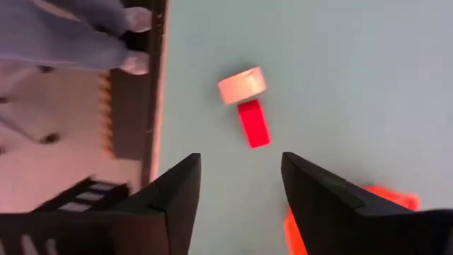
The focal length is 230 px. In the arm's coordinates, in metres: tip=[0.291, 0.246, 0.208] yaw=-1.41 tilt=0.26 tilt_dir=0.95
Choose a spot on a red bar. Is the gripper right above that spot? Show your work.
Red bar: pixel (253, 122)
Where the gripper would land: (261, 114)
Offset right in the picture ≈ -0.011 m
Offset up in the picture ≈ -0.011 m
Picture right, in the arm's axes = (cos(yaw), sin(yaw)) = (cos(-1.41), sin(-1.41)) = (0.160, -0.987)
Picture up, in the arm's axes = (-sin(yaw), cos(yaw)) = (0.987, 0.160)
Move = offset right × picture right + offset up × picture up = -0.011 × (0.160, -0.987) + (-0.011) × (0.987, 0.160) = (-0.013, 0.009) m
New position = tip + move = (0.291, 0.246) + (-0.013, 0.009) = (0.278, 0.255) m
Length of the move = √((-0.013)² + 0.009²) = 0.016 m
Lined up (within 0.02 m)? 0.016 < 0.02, so yes
